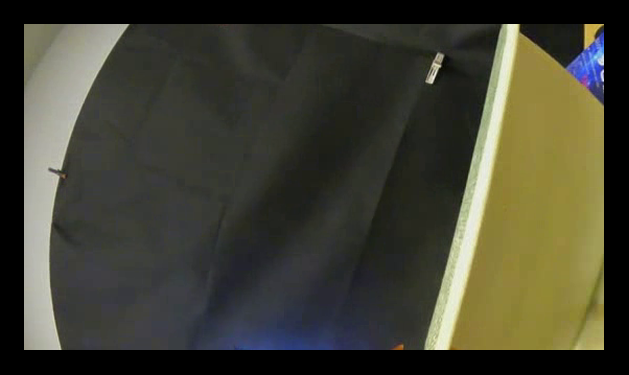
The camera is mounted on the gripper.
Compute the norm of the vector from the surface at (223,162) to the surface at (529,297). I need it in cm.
95.3
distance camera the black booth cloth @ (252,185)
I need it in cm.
99.2
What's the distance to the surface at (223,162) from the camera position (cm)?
101.1
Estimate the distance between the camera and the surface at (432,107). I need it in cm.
93.9
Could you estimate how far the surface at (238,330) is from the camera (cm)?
97.4
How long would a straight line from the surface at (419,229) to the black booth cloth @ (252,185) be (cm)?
50.3
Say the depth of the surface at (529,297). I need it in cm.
15.9
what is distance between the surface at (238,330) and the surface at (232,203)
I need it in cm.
44.2
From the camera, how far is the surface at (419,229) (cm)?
93.1
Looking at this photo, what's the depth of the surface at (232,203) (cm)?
100.0
